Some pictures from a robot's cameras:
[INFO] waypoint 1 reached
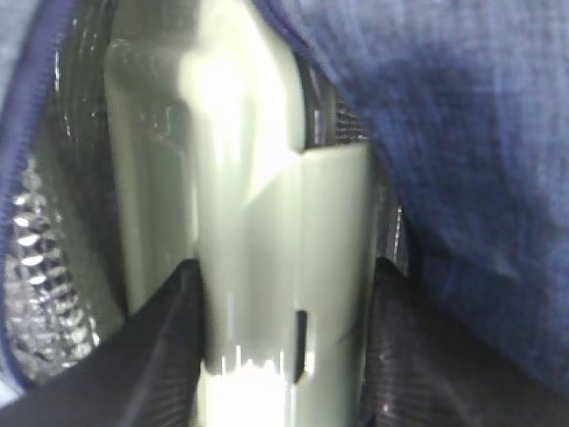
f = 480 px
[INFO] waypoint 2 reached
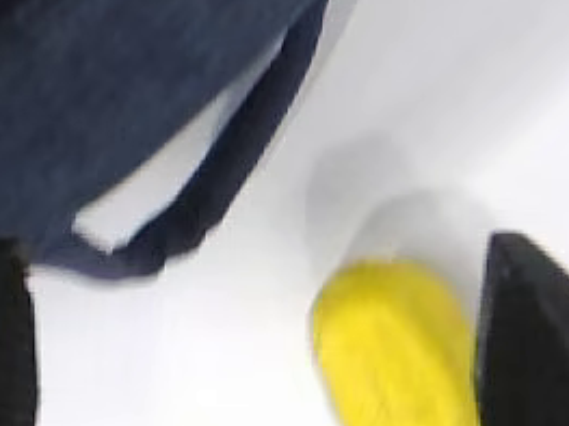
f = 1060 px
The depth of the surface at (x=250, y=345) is 31.8 cm.
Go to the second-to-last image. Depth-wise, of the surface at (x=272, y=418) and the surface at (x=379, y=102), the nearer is the surface at (x=379, y=102).
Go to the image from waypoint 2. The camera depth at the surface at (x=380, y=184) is 29.7 cm.
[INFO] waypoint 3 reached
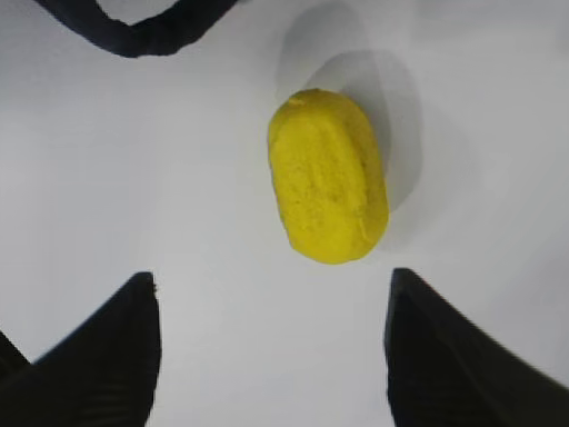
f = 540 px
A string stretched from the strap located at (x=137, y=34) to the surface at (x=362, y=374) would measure 17.5 cm.
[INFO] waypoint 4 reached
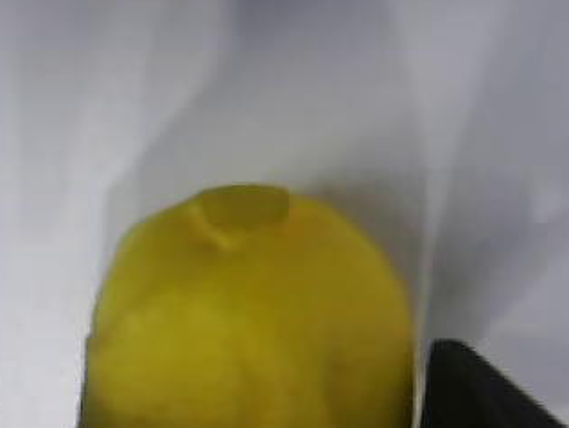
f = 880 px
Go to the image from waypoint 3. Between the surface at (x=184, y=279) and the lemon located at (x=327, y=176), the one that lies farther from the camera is the surface at (x=184, y=279).
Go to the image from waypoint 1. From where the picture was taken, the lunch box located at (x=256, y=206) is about 8.6 cm away.
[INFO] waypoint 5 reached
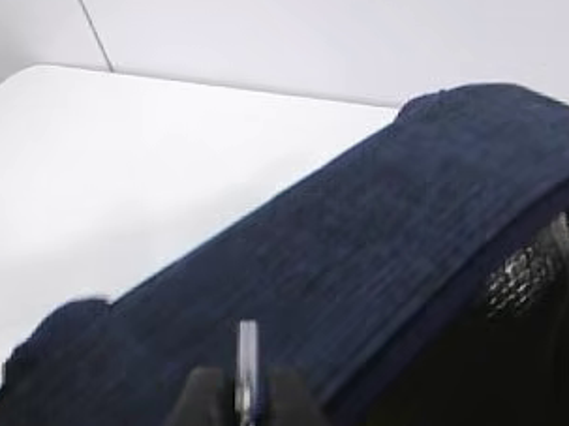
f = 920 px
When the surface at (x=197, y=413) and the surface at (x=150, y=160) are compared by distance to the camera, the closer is the surface at (x=197, y=413).
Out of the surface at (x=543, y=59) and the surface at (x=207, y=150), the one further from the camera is the surface at (x=207, y=150).
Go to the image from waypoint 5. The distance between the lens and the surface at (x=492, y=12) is 50.5 cm.
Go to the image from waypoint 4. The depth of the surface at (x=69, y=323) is 14.4 cm.
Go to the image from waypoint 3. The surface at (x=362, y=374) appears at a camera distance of 25.5 cm.
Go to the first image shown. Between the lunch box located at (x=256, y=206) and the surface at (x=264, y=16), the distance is 3.3 cm.
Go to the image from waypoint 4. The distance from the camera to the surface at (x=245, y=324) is 9.4 cm.
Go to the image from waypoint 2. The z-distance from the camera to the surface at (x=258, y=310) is 31.6 cm.
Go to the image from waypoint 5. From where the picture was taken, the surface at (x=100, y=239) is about 60.0 cm away.
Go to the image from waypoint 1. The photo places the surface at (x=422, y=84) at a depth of 7.4 cm.
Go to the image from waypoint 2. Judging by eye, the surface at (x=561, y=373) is 9.4 cm from the camera.
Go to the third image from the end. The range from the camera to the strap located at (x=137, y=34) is 17.9 cm.
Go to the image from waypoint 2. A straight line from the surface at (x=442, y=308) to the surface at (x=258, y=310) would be 6.1 cm long.
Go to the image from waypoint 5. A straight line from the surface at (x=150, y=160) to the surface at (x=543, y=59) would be 28.1 cm long.
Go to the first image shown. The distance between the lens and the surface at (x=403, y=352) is 8.5 cm.
